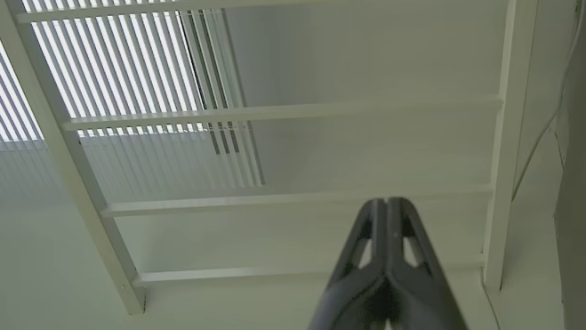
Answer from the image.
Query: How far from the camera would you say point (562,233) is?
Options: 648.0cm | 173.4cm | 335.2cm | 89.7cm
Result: 89.7cm
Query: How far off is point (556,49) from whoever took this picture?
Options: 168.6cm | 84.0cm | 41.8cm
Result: 84.0cm
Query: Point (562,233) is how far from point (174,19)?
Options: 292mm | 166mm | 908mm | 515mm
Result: 908mm
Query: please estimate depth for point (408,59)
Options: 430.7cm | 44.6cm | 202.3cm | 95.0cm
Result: 95.0cm
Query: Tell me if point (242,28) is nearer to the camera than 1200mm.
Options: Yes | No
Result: Yes
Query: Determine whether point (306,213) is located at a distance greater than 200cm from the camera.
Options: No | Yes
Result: No
